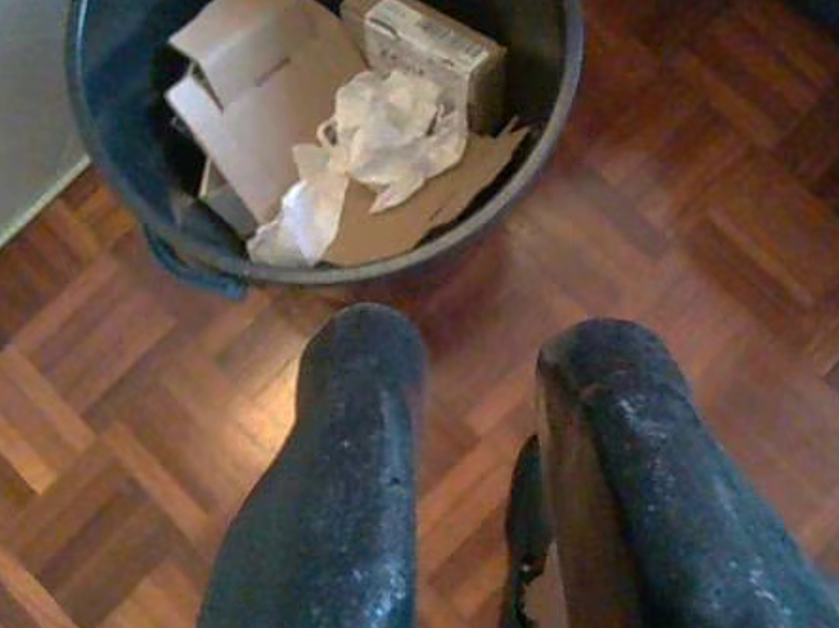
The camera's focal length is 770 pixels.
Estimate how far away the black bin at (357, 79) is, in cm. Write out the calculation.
Actual size ≈ 28.4 cm
Edges: (69, 79), (580, 79)
Apparent size = 580 − 69 = 511 px
Depth = focal length × actual size / apparent size = 770 × 28.4 / 511 = 42.8 cm
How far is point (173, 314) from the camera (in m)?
0.690
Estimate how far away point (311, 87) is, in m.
0.569
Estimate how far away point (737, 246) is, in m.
0.674
